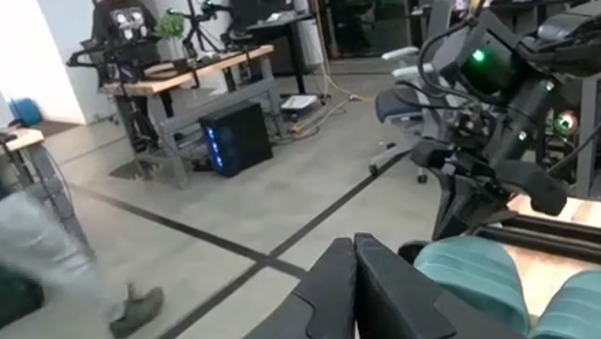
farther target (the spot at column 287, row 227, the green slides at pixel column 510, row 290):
The spot at column 287, row 227.
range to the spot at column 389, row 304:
0.07 meters.
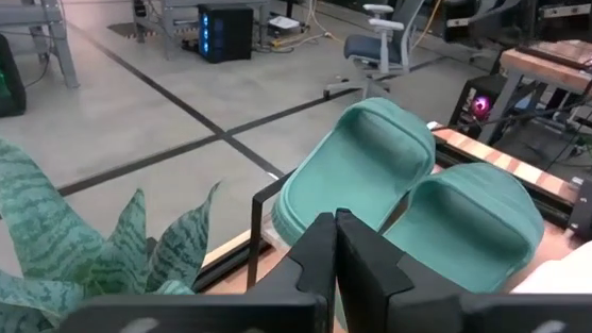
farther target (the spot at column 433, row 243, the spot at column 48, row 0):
The spot at column 48, row 0.
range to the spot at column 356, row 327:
0.08 meters.
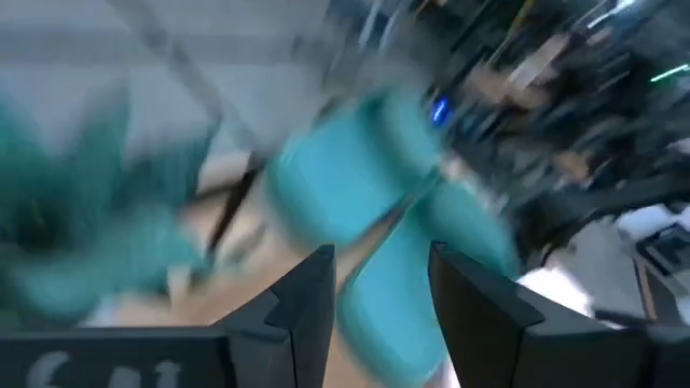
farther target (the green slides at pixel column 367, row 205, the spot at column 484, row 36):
The spot at column 484, row 36.
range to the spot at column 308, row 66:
2.69 meters.
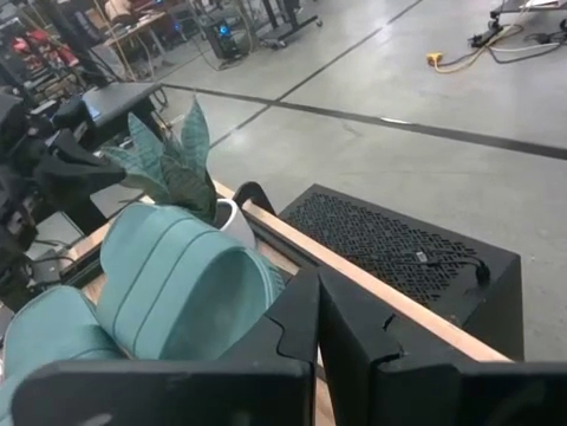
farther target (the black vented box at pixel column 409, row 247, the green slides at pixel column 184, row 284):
The black vented box.
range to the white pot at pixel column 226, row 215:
0.57 meters.
